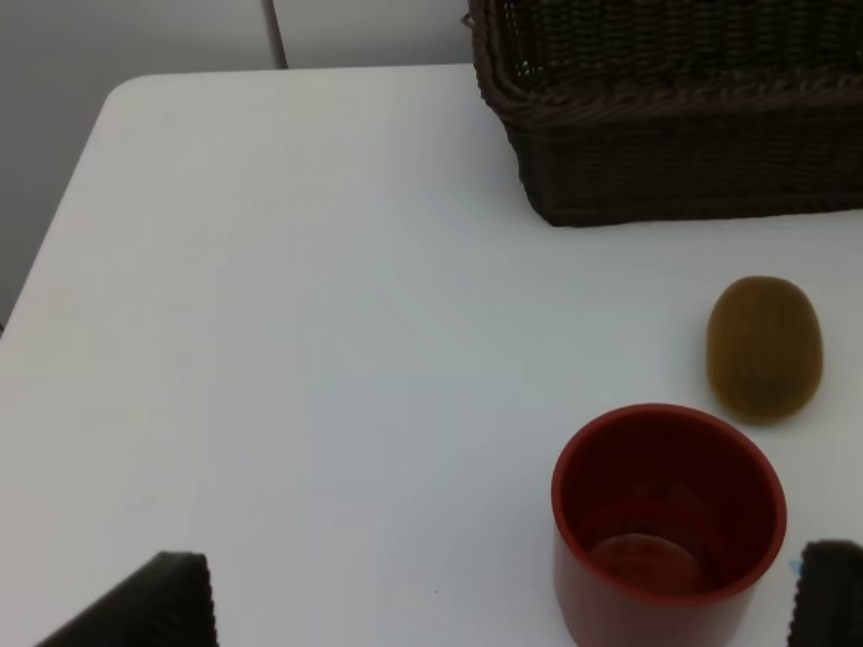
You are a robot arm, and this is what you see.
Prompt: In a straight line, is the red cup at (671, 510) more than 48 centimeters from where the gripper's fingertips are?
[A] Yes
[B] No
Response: [B] No

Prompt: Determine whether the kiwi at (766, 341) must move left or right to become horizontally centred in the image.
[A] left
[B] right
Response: [A] left

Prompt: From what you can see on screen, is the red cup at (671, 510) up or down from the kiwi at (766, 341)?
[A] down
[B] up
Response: [A] down

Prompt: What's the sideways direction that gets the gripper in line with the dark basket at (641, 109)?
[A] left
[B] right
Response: [B] right

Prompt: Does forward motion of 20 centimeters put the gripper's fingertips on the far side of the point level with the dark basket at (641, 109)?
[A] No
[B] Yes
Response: [A] No

